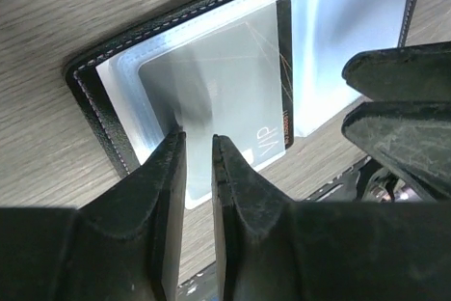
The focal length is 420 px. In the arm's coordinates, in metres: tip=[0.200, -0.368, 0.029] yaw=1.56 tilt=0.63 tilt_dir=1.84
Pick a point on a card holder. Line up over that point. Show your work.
Card holder: at (225, 68)
Spot straight below the gripper: (188, 130)
Gap right in the image ≈ 0.016 m
Gap up in the image ≈ 0.022 m
Image right, in the arm's axes = (cos(yaw), sin(yaw)) = (cos(1.56), sin(1.56)) = (0.011, 1.000)
Image up, in the arm's axes = (-sin(yaw), cos(yaw)) = (-1.000, 0.011)
Move = gap right × image right + gap up × image up = 0.016 × (0.011, 1.000) + 0.022 × (-1.000, 0.011) = (-0.022, 0.016) m
Goal = tip + move = (0.200, -0.368) + (-0.022, 0.016) = (0.178, -0.352) m
Length of the move = √((-0.022)² + 0.016²) = 0.027 m
Already lined up (within 0.02 m)? 0.027 ≥ 0.02, so no
